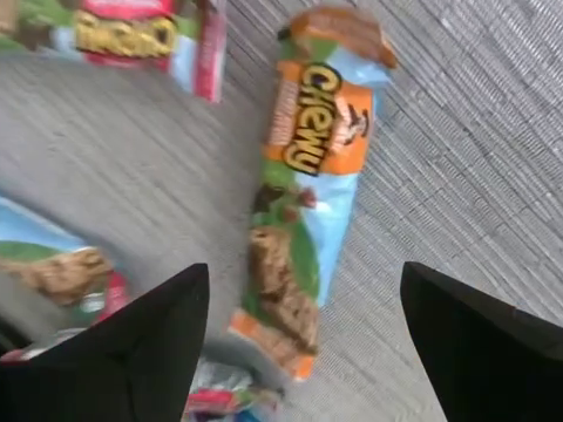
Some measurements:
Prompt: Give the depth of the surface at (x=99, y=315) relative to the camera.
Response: About 17.5 cm.

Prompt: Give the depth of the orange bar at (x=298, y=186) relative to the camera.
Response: About 12.8 cm.

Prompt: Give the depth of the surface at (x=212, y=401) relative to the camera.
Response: About 17.4 cm.

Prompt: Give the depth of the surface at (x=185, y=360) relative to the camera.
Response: About 8.3 cm.

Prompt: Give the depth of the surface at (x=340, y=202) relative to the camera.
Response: About 13.0 cm.

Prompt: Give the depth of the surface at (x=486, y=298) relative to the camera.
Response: About 8.1 cm.

